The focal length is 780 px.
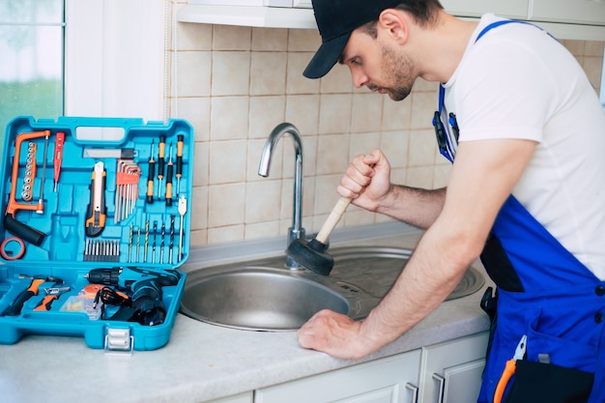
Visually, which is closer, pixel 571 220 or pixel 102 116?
pixel 571 220

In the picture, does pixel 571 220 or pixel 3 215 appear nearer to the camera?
pixel 571 220

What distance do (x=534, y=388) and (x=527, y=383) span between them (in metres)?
0.02

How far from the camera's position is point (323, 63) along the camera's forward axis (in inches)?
58.3

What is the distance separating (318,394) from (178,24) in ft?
3.12

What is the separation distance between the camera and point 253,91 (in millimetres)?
2064

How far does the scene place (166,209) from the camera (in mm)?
1846

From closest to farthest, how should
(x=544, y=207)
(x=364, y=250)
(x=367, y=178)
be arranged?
(x=544, y=207) < (x=367, y=178) < (x=364, y=250)

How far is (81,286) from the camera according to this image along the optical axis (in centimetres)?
171

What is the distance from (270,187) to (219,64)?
0.37 metres

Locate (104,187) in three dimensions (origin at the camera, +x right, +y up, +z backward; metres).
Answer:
(-0.46, 0.03, -1.82)

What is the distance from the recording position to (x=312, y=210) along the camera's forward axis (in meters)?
2.27

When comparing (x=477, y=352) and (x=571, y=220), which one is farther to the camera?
(x=477, y=352)

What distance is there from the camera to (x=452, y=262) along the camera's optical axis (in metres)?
1.37

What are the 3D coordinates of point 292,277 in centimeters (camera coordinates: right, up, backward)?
(-3, -20, -204)

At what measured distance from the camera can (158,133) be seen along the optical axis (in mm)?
1856

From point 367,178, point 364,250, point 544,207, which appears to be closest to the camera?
point 544,207

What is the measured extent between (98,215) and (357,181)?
601 millimetres

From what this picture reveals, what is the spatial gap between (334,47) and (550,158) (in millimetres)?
442

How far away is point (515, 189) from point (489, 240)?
0.14 metres

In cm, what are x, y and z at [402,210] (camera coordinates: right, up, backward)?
(23, -2, -183)

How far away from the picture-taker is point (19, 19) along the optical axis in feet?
6.18

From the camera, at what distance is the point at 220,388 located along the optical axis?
4.62 feet
